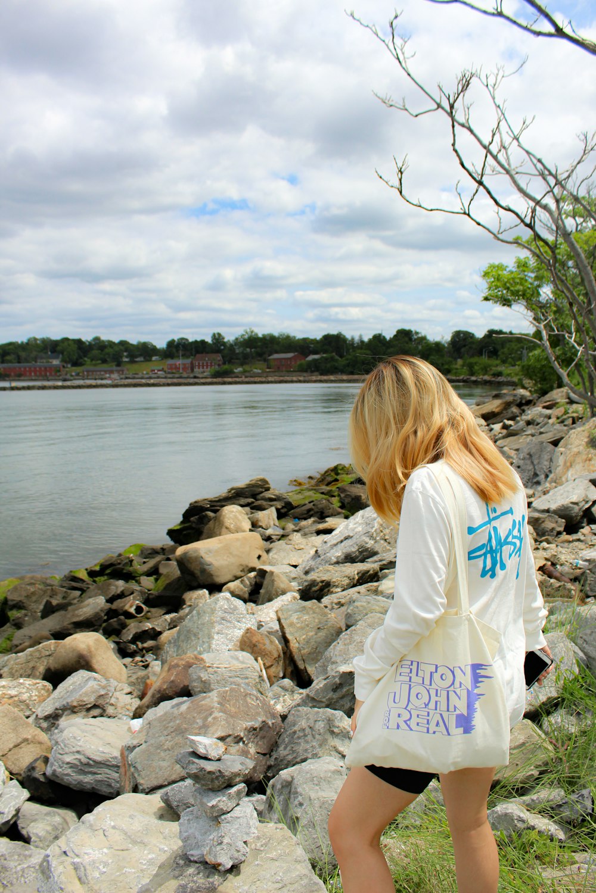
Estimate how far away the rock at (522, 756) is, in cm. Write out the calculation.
Edge pixels: (529, 720), (505, 784)
Real size ≈ 33.5 cm
Size in pixels = sqrt((529 - 505)^2 + (784 - 720)^2) = 68 px
Focal length ≈ 640 px
Depth = focal length * real size / size in pixels = 640 * 33.5 / 68 = 315.3 cm
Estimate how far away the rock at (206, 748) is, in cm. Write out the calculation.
Edge pixels: (187, 741), (226, 748)
Real size ≈ 15.0 cm
Size in pixels = sqrt((226 - 187)^2 + (748 - 741)^2) = 40 px
Depth = focal length * real size / size in pixels = 640 * 15.0 / 40 = 240.0 cm
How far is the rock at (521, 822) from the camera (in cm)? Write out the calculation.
Edge pixels: (489, 825), (563, 830)
Real size ≈ 30.3 cm
Size in pixels = sqrt((563 - 489)^2 + (830 - 825)^2) = 74 px
Depth = focal length * real size / size in pixels = 640 * 30.3 / 74 = 262.1 cm
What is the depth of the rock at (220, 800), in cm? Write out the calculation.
Edge pixels: (193, 796), (246, 792)
Real size ≈ 20.1 cm
Size in pixels = sqrt((246 - 193)^2 + (796 - 792)^2) = 53 px
Depth = focal length * real size / size in pixels = 640 * 20.1 / 53 = 242.7 cm
